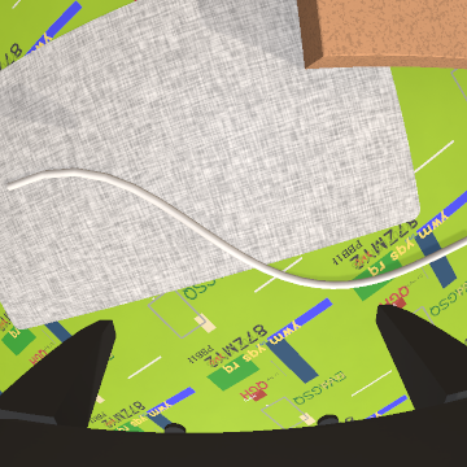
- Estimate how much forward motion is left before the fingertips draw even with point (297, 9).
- Around 16.6 cm forward.
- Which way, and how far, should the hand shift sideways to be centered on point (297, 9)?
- Close to 4.4 cm right.
